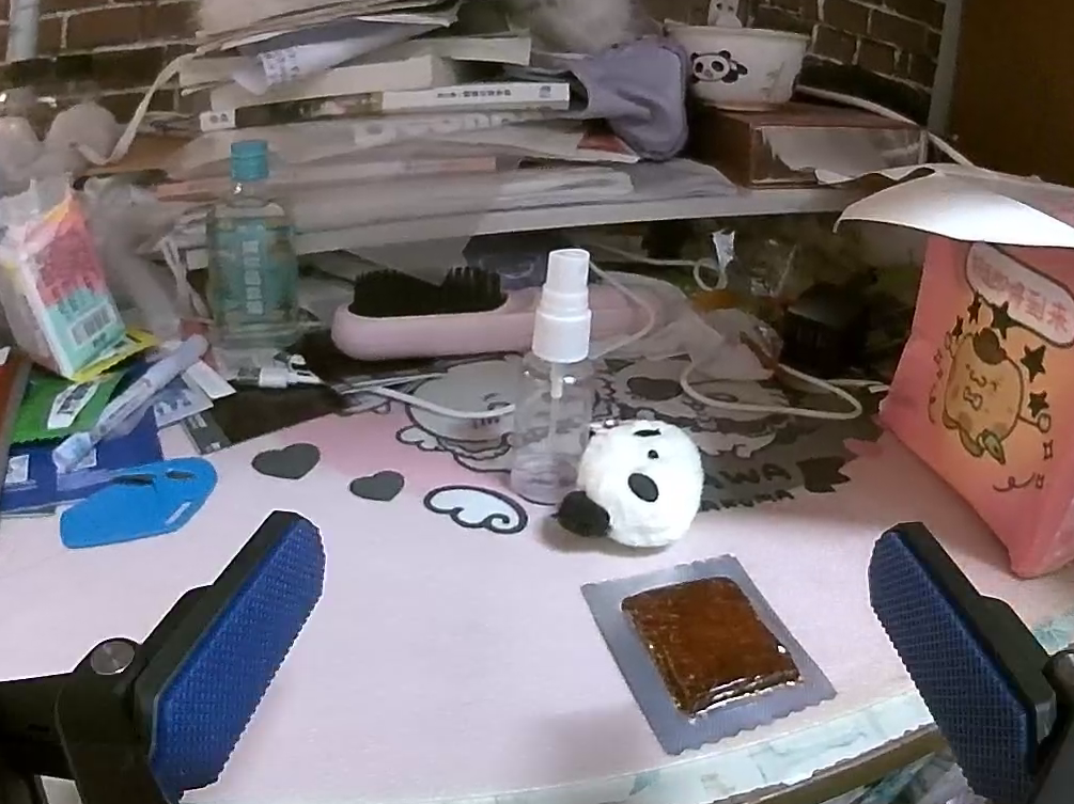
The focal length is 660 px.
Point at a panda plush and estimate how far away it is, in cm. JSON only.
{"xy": [640, 472], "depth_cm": 23.4}
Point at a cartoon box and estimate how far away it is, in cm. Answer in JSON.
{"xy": [1073, 380], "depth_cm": 20.8}
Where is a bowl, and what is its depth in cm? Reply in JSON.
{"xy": [741, 67], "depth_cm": 44.8}
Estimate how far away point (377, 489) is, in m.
0.246
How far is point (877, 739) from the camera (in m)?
0.157
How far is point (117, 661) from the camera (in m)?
0.063
